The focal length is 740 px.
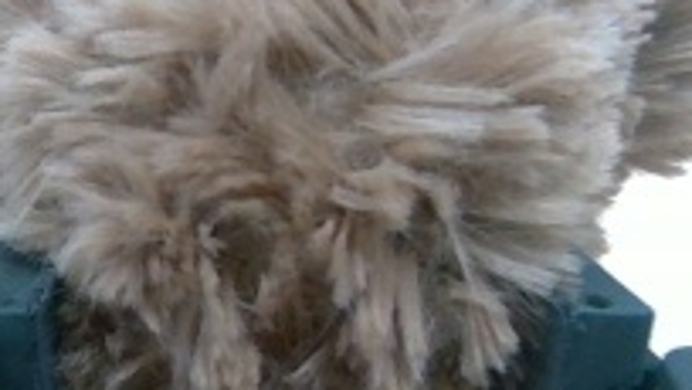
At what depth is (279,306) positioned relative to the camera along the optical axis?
7.5cm

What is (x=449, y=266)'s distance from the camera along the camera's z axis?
7.8cm

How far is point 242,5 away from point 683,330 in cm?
13.8

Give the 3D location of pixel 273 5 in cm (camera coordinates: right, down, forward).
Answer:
(-0.8, -2.0, 7.7)

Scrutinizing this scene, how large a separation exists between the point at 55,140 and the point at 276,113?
0.078 feet

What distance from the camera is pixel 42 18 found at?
8.0 cm

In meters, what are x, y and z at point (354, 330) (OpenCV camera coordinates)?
(0.000, 0.013, 0.075)

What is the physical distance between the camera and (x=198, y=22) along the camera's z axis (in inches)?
3.01

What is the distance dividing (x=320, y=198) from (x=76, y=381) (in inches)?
1.30

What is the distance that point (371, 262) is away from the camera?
75 millimetres

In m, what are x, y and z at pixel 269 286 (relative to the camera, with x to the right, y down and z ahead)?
(-0.008, 0.009, 0.074)

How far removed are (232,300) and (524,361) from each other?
3.2cm

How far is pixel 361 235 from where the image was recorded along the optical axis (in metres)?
0.07

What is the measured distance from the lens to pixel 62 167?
0.246ft

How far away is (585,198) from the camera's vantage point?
8.0 cm

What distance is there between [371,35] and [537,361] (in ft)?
0.12

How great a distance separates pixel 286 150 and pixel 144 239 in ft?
0.06

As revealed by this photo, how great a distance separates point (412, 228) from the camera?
0.08m
